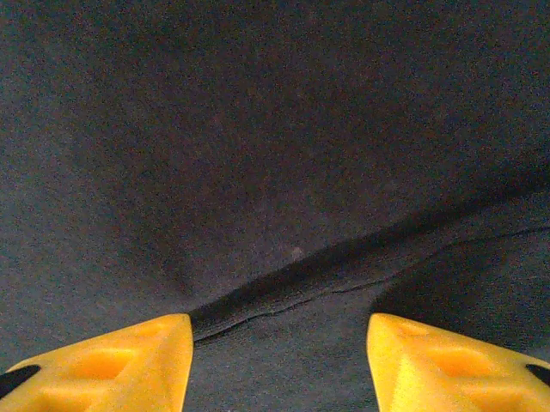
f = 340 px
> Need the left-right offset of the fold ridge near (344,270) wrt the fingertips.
right by 1.6 cm
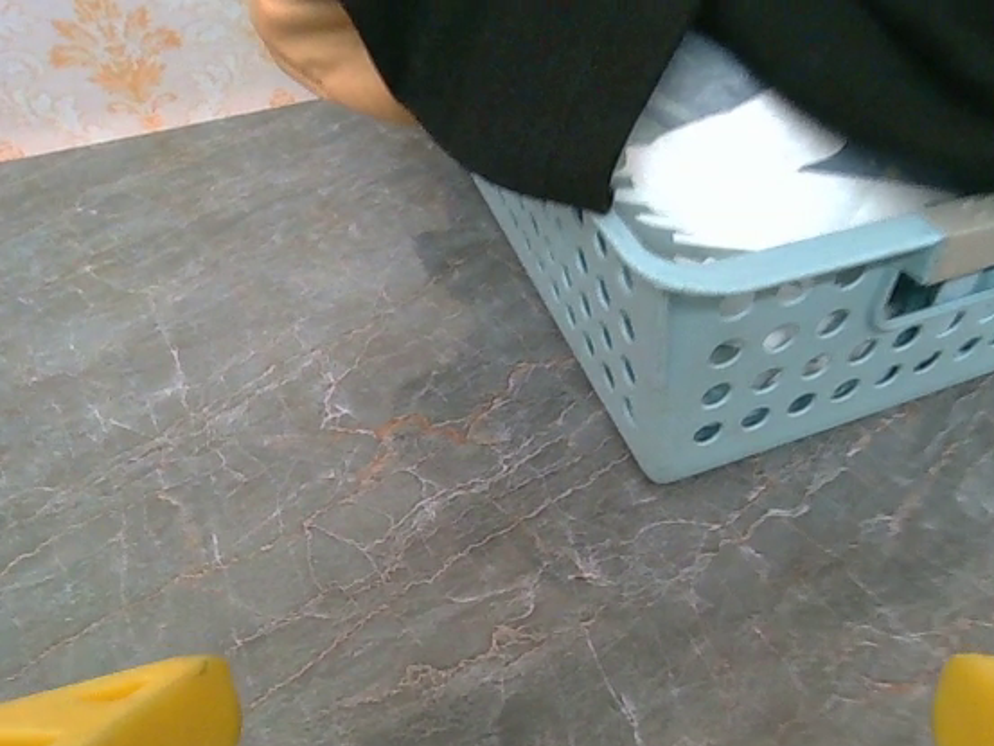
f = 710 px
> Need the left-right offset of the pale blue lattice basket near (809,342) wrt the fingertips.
right by 5.5 cm
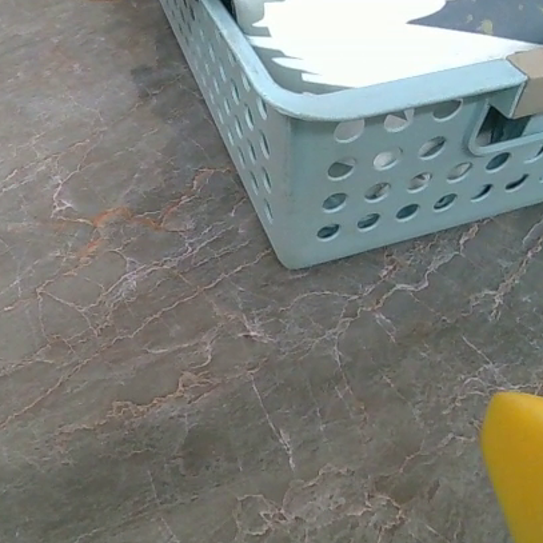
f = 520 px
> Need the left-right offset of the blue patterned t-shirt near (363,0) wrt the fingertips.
right by 3.9 cm
